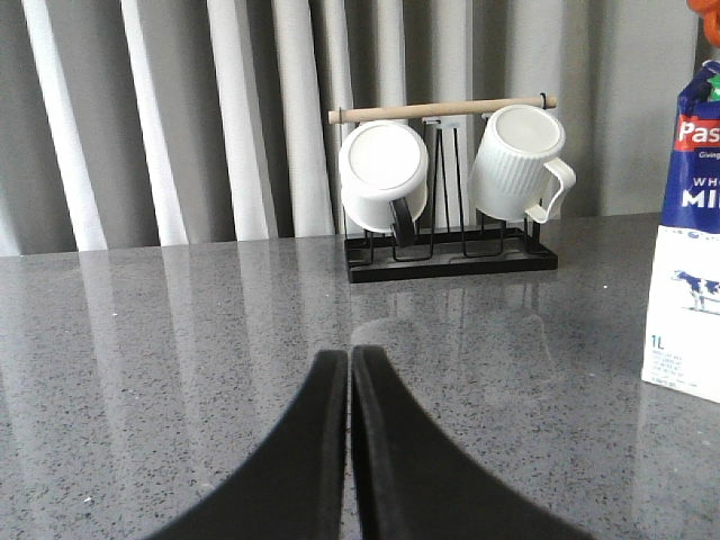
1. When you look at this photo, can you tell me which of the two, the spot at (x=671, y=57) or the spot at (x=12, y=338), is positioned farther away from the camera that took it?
the spot at (x=671, y=57)
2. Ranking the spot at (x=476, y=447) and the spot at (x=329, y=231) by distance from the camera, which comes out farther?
the spot at (x=329, y=231)
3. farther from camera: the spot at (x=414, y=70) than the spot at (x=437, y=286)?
yes
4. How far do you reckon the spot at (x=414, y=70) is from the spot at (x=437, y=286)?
13.2 inches
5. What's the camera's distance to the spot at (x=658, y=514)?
10.3 inches
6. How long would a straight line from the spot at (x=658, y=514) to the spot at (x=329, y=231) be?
23.1 inches
